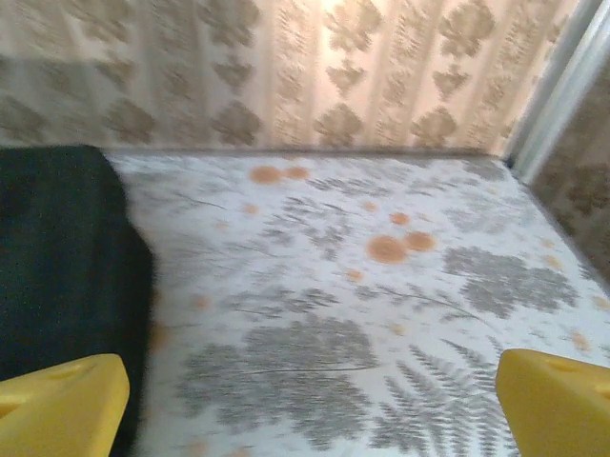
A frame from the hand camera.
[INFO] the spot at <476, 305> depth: 34.8 cm.
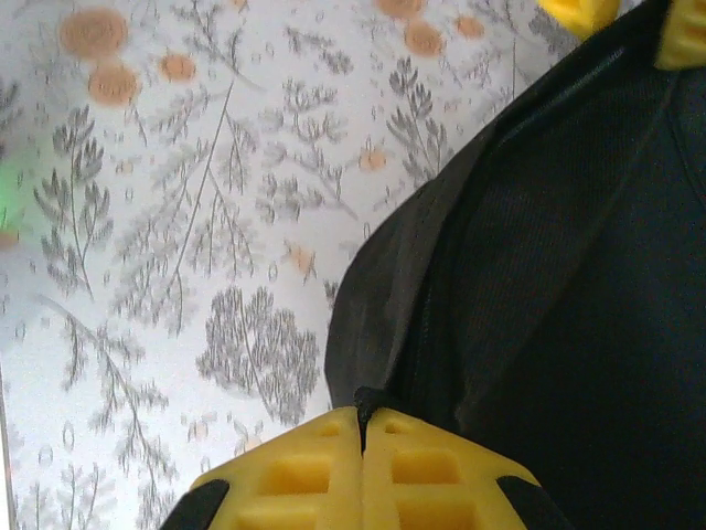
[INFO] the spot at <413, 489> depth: 6.1 cm.
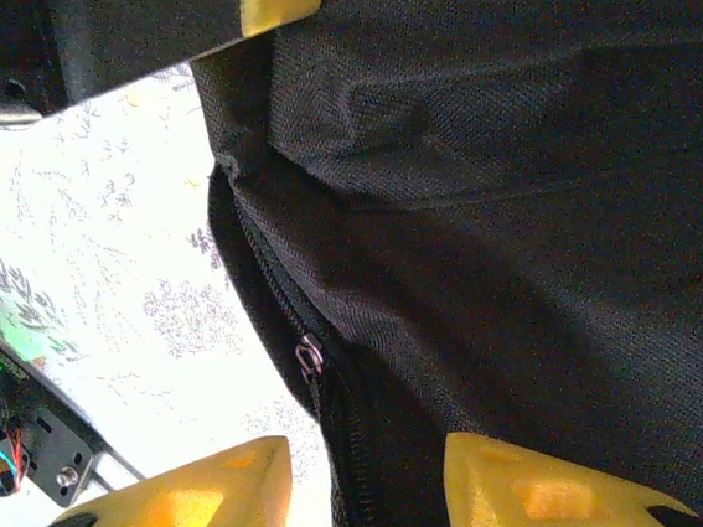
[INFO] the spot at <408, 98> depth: 13.7 cm.
